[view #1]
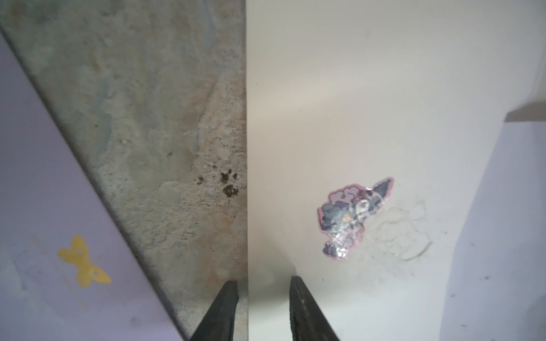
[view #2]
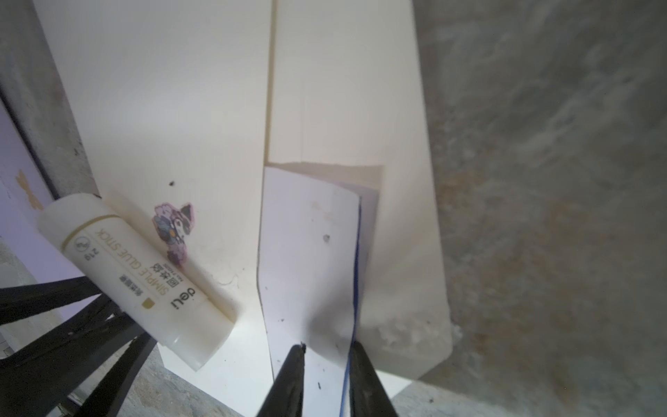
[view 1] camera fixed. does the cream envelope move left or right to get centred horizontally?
Left
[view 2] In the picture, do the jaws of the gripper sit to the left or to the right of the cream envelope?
Right
